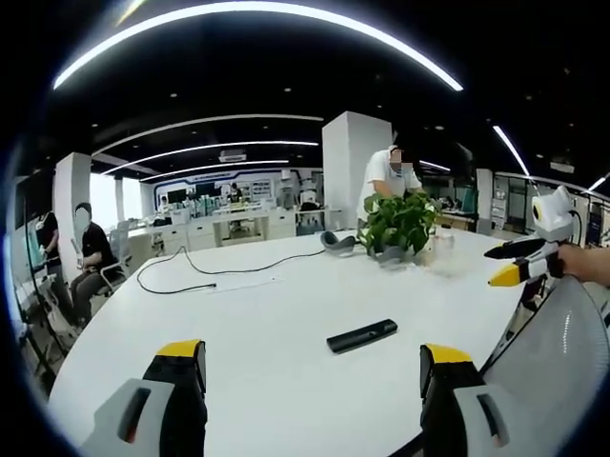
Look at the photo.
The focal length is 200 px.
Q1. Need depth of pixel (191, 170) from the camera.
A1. 476.2 cm, roughly.

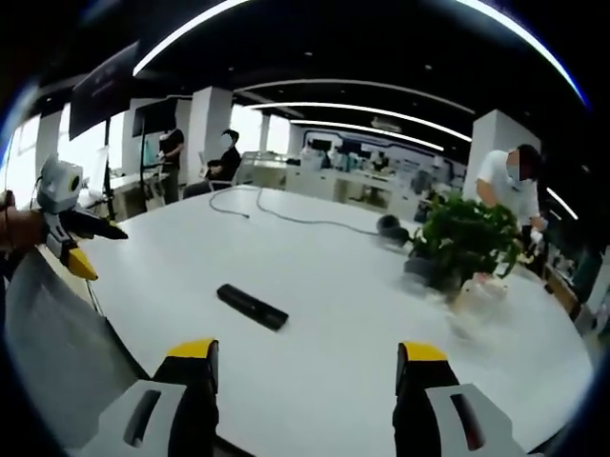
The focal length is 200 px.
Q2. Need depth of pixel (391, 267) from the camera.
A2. 55.5 cm, roughly.

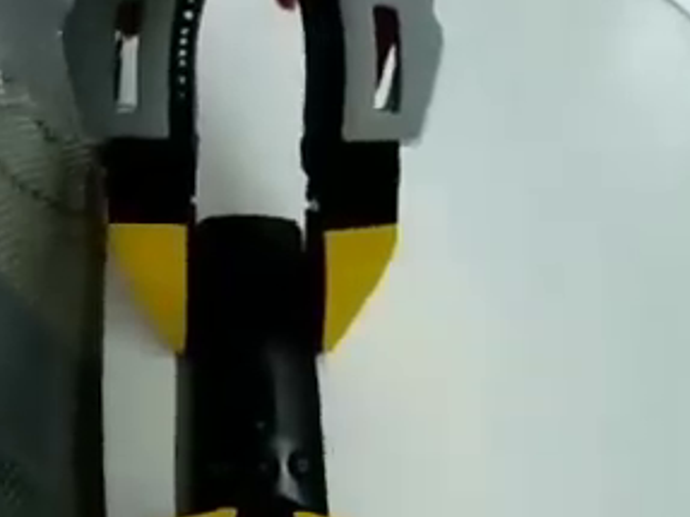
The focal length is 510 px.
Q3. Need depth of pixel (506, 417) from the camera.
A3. 16.8 cm, roughly.

